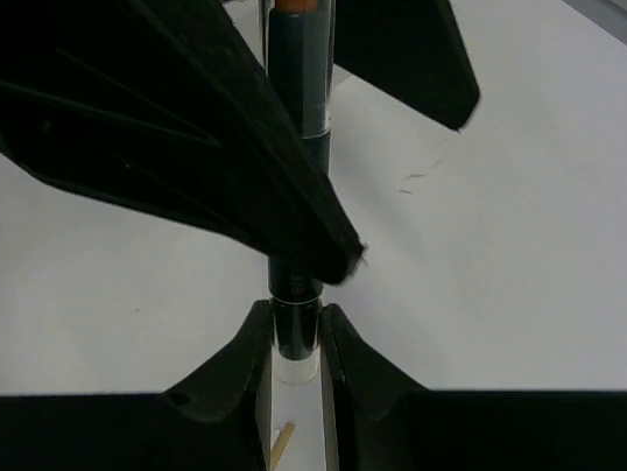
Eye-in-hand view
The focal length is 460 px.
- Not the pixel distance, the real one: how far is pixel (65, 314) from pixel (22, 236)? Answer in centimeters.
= 11.4
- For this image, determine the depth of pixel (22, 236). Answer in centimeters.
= 47.4
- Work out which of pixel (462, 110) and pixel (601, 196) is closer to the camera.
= pixel (462, 110)
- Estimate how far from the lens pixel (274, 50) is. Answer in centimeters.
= 9.7
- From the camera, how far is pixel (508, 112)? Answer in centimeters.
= 40.2
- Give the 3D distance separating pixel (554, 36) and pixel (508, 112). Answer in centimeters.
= 9.0
